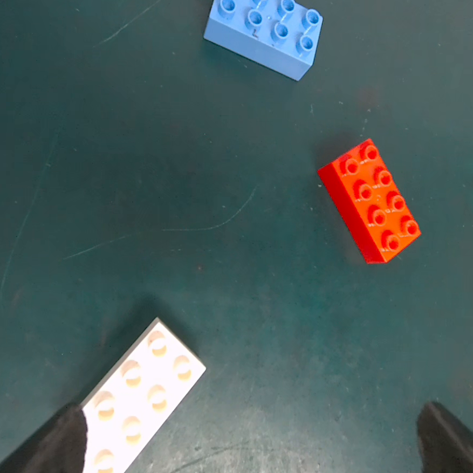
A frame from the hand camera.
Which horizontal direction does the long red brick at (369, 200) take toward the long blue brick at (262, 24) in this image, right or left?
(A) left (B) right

A

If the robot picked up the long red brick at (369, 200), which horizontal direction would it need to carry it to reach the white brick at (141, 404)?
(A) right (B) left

B

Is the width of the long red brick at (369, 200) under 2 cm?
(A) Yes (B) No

B

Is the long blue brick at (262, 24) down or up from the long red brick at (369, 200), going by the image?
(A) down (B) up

B

